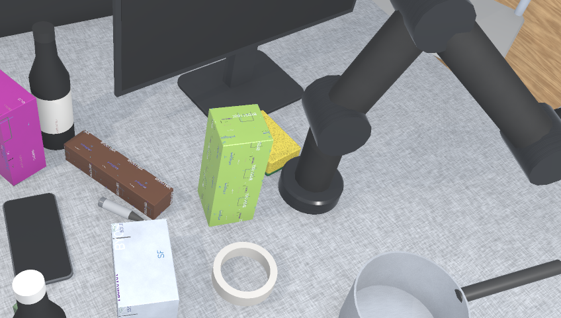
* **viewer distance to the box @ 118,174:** 94.5 cm
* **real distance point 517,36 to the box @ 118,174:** 162.5 cm
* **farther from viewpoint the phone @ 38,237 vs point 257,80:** point 257,80
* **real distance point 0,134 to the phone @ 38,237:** 16.1 cm
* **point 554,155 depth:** 84.2 cm
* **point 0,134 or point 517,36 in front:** point 0,134
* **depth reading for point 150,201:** 92.2 cm
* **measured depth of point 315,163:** 95.5 cm
